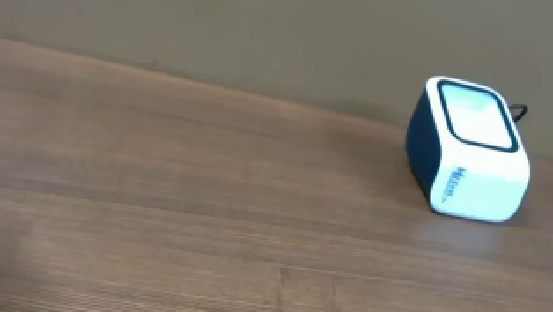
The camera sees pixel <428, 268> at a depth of 44 cm.
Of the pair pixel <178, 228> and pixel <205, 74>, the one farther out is pixel <205, 74>.
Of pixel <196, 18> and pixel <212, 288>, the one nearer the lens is pixel <212, 288>.
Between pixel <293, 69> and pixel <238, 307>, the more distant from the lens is pixel <293, 69>.
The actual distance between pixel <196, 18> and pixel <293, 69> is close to 12 cm.
